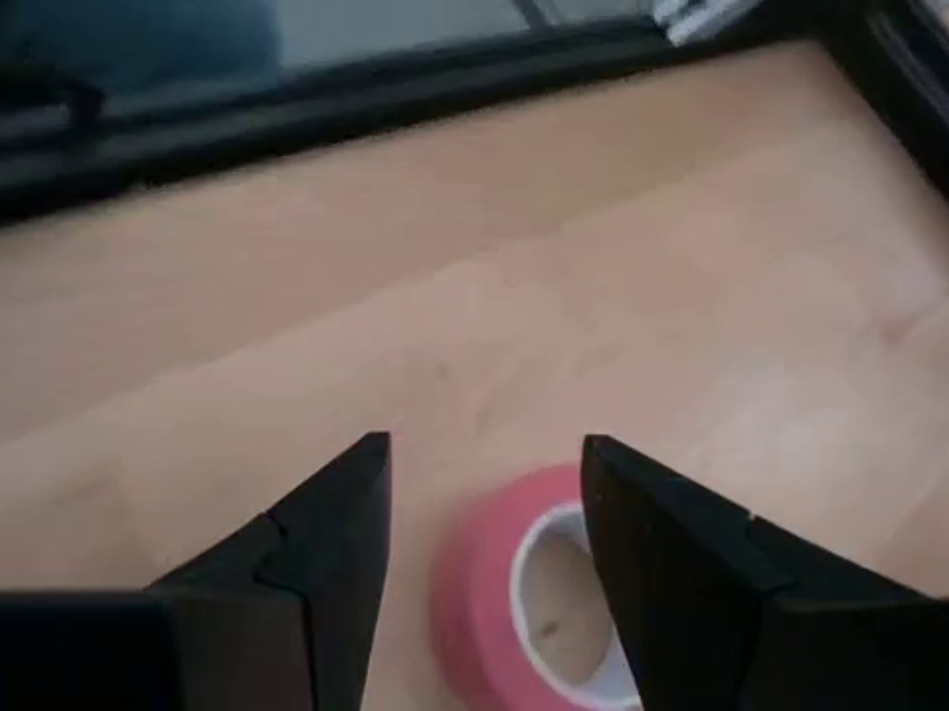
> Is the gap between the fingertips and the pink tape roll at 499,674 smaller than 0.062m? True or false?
true
